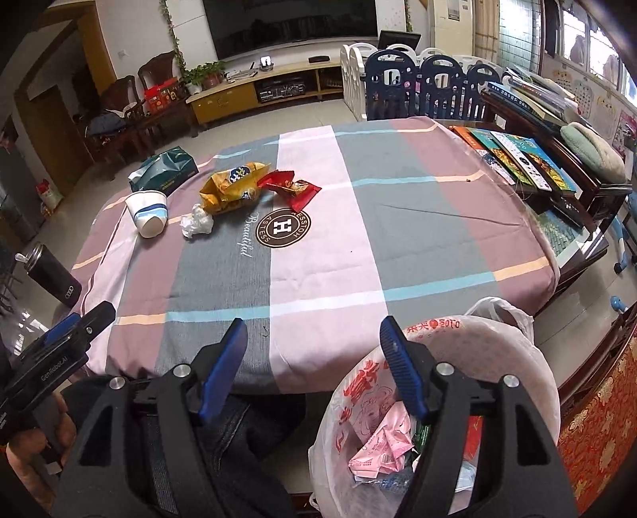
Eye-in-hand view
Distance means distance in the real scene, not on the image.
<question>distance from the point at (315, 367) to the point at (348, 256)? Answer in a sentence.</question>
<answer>The vector from the point at (315, 367) to the point at (348, 256) has a length of 14.1 centimeters.</answer>
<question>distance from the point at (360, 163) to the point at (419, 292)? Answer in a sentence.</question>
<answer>The vector from the point at (360, 163) to the point at (419, 292) has a length of 27.5 centimeters.</answer>
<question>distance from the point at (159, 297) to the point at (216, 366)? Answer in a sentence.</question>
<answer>The vector from the point at (159, 297) to the point at (216, 366) has a length of 29.8 centimeters.</answer>
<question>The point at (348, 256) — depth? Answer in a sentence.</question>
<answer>The distance between the lens and the point at (348, 256) is 30.8 centimeters.</answer>
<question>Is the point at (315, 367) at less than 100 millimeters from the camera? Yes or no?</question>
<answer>No.</answer>
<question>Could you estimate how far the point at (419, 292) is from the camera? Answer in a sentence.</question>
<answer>Looking through the camera, the point at (419, 292) is about 26.4 centimeters away.</answer>
